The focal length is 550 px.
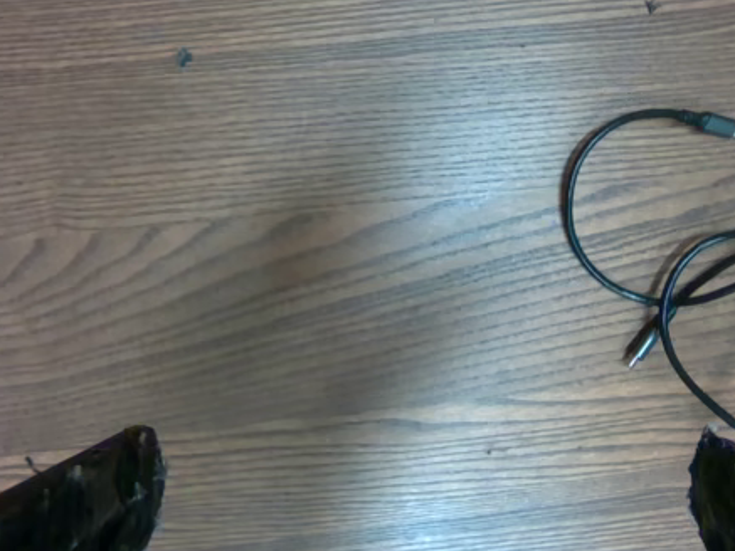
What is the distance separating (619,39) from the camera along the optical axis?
29.4 centimetres

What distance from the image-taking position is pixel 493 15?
0.297 metres

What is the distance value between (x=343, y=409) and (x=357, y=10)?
226 millimetres

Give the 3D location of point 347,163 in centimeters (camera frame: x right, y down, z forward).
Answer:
(-1.1, -6.3, 31.0)

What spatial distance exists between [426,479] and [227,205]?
0.649ft

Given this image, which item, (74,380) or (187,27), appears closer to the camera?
(187,27)

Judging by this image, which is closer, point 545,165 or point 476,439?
point 545,165

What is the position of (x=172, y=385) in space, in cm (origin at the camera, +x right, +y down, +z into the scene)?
(-11.0, 6.3, 33.0)

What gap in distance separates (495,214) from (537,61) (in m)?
0.090

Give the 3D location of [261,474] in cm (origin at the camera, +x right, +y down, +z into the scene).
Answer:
(-6.1, 11.7, 33.3)

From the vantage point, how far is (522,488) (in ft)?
1.070

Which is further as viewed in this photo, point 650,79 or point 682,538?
point 682,538

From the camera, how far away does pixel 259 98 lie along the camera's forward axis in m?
0.309

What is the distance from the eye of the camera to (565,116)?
300 millimetres

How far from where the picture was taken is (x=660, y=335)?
305 millimetres

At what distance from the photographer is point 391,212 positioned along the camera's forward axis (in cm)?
31.2

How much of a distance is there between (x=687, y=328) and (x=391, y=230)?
18.8 centimetres

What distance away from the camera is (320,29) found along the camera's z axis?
0.303 metres

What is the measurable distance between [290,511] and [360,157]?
0.700ft

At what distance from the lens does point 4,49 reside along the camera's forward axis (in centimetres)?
31.4

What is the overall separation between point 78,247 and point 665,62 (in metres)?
0.349
